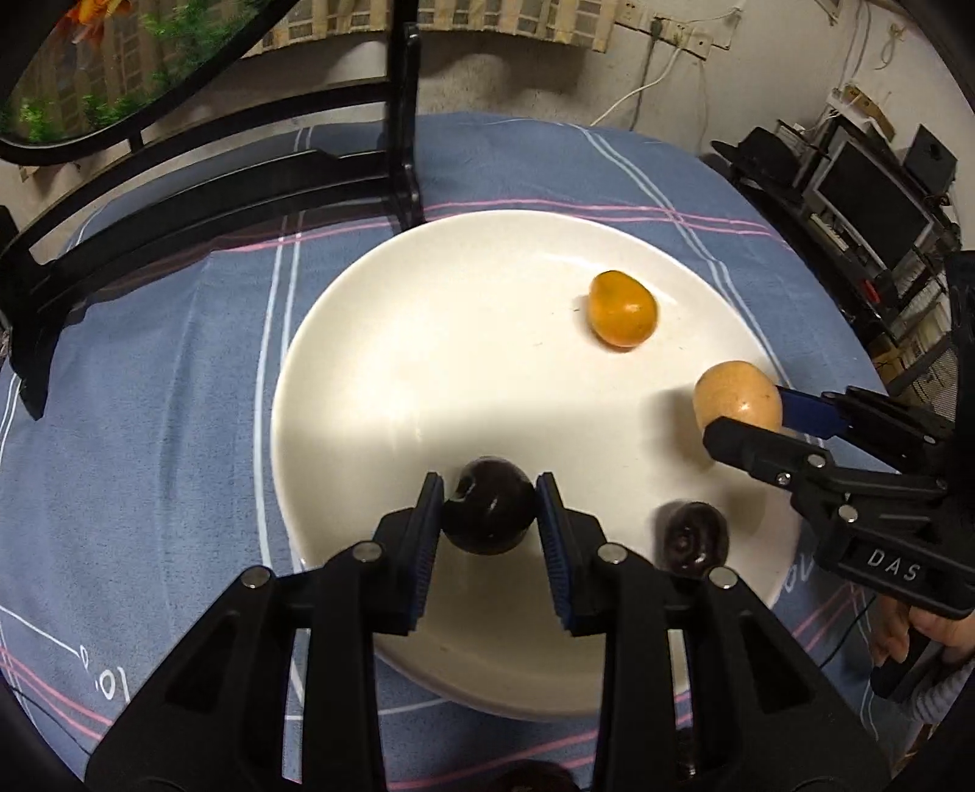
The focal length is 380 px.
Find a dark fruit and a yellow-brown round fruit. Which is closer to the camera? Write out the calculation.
Dark fruit: at (489, 512), depth ≈ 10.8 cm
Yellow-brown round fruit: at (624, 312), depth ≈ 17.7 cm
Depths: 10.8 < 17.7
Answer: dark fruit
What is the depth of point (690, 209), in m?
0.29
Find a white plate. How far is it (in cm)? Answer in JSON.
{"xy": [451, 348], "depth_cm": 18.2}
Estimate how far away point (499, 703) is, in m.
0.08
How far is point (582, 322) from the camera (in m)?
0.20
